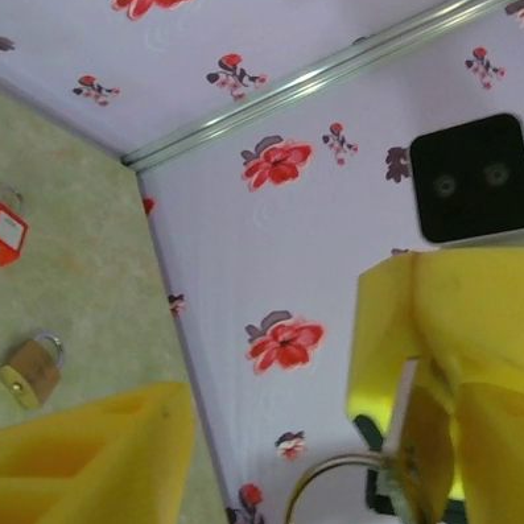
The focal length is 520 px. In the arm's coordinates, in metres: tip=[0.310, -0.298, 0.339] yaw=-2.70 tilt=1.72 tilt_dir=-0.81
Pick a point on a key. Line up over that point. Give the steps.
Key: at (407, 467)
Spot straight below the gripper: (322, 375)
Gap right in the image ≈ 0.013 m
Gap up in the image ≈ -0.015 m
Image right, in the arm's axes = (cos(yaw), sin(yaw)) = (cos(-2.70), sin(-2.70)) = (-0.904, -0.427)
Image up, in the arm's axes = (-sin(yaw), cos(yaw)) = (0.427, -0.904)
Move = gap right · image right + gap up · image up = 0.013 · (-0.904, -0.427) + (-0.015) · (0.427, -0.904) = (-0.018, 0.008) m
Goal = tip + move = (0.310, -0.298) + (-0.018, 0.008) = (0.292, -0.290) m
Length of the move = √((-0.018)² + 0.008²) = 0.01970 m
Lined up before moving (within 0.02 m)? 0.01970 < 0.02, so yes
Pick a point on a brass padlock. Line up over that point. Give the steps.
Brass padlock: at (31, 370)
Spot straight below the gripper: (322, 375)
Gap right in the image ≈ 0.034 m (measured parallel to the ground, though from here the point appears left of the landing spot)
Gap up in the image ≈ 0.313 m
Image right, in the arm's axes = (cos(yaw), sin(yaw)) = (cos(-2.70), sin(-2.70)) = (-0.904, -0.427)
Image up, in the arm's axes = (-sin(yaw), cos(yaw)) = (0.427, -0.904)
Move = gap right · image right + gap up · image up = 0.034 · (-0.904, -0.427) + 0.313 · (0.427, -0.904) = (0.103, -0.297) m
Goal = tip + move = (0.310, -0.298) + (0.103, -0.297) = (0.413, -0.595) m
Length of the move = √(0.103² + (-0.297)²) = 0.314 m
Lined up before moving (within 0.02 m)? 0.314 ≥ 0.02, so no
